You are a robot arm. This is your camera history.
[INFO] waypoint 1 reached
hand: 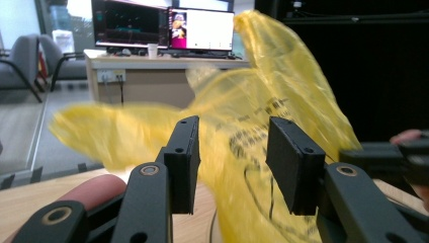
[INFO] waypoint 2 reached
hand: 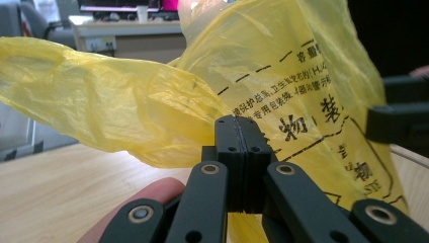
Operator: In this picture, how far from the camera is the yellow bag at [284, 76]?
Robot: 0.5 ft
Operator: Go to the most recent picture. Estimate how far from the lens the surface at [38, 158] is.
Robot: 1.2 ft
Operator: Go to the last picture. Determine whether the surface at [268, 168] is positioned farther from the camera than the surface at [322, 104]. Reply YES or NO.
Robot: NO
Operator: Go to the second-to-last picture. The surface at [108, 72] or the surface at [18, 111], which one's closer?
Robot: The surface at [108, 72]
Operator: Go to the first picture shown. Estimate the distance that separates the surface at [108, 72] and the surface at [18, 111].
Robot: 5.5 ft
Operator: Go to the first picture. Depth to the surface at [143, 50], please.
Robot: 5.6 ft
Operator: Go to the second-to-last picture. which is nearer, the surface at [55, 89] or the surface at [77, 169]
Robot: The surface at [77, 169]
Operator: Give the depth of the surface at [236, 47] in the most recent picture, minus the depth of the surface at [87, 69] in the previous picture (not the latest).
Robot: -4.5 ft
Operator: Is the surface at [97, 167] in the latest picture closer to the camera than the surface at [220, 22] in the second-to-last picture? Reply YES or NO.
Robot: YES
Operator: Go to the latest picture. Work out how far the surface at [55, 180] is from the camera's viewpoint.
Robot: 1.1 ft
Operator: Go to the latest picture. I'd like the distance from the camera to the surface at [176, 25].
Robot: 4.9 ft
